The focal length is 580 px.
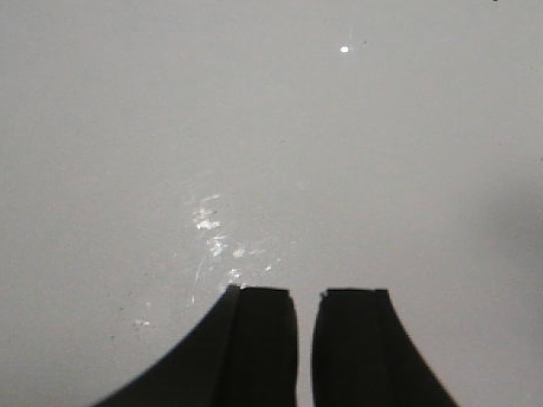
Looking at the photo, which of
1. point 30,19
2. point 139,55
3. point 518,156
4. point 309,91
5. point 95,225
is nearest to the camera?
point 95,225

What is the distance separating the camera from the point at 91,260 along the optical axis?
0.422m

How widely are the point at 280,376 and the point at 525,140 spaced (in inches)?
17.96

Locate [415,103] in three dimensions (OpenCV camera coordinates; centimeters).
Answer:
(13.0, -9.0, 51.5)

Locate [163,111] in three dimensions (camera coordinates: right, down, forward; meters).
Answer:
(-0.094, -0.080, 0.516)

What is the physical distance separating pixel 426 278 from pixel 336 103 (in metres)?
0.190

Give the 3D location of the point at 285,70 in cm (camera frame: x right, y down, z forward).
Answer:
(1.4, -12.6, 54.7)

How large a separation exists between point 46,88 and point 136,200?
0.165 metres

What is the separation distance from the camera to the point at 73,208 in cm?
45.1

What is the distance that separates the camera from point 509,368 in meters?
0.361

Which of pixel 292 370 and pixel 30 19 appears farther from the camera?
pixel 30 19

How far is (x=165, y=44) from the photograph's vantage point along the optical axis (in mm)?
576

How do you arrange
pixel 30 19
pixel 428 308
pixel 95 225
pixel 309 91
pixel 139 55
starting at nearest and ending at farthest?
1. pixel 428 308
2. pixel 95 225
3. pixel 309 91
4. pixel 139 55
5. pixel 30 19

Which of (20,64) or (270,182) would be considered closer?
(270,182)

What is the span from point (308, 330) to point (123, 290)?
0.130 m

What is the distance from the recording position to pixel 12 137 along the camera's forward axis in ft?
1.644

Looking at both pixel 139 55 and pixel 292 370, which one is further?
pixel 139 55

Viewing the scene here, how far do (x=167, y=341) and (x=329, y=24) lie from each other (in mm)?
366

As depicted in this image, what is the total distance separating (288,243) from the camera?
1.396 ft

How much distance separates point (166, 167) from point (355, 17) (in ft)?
0.881

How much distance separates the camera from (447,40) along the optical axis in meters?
0.570

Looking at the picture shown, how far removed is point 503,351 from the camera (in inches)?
14.46

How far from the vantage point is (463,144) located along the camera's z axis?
18.96 inches
